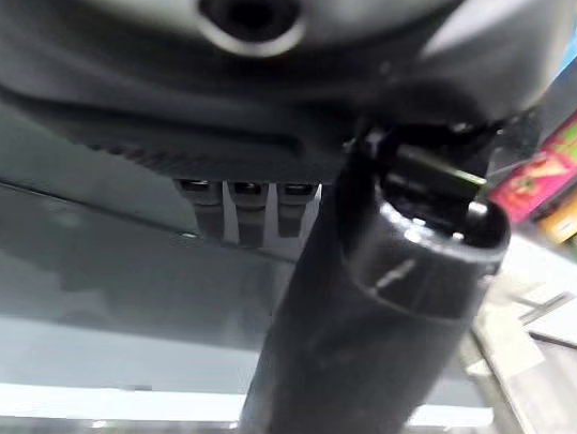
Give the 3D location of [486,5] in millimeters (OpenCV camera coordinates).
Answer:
(23, -25, 40)

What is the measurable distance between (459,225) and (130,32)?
2.18 inches

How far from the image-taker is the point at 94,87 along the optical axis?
4.9 centimetres

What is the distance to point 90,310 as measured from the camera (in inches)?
15.58

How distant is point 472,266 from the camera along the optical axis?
49mm

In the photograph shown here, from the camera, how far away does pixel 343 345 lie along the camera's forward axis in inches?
2.33

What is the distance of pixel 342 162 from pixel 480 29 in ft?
0.102

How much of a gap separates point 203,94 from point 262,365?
61mm

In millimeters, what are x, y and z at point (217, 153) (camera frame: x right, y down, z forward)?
(-14, -12, 65)

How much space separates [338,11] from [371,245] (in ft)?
0.106

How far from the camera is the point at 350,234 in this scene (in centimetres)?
5.5

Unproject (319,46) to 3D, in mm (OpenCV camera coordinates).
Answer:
(4, -23, 46)

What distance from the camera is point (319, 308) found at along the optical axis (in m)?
0.060

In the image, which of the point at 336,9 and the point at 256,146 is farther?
the point at 256,146

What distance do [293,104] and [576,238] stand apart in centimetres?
65.9

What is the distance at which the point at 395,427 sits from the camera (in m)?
0.065

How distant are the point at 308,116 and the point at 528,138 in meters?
0.043

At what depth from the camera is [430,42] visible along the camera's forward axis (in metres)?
0.044

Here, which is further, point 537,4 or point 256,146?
point 256,146

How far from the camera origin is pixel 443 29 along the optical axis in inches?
1.68
